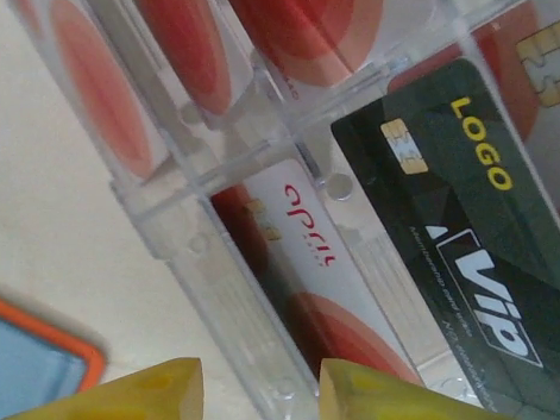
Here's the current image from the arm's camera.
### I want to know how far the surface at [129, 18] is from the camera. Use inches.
around 5.9 inches

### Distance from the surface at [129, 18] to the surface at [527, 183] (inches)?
around 5.3 inches

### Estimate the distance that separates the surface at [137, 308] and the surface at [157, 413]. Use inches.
around 4.1 inches

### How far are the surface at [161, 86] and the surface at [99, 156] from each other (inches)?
around 1.3 inches

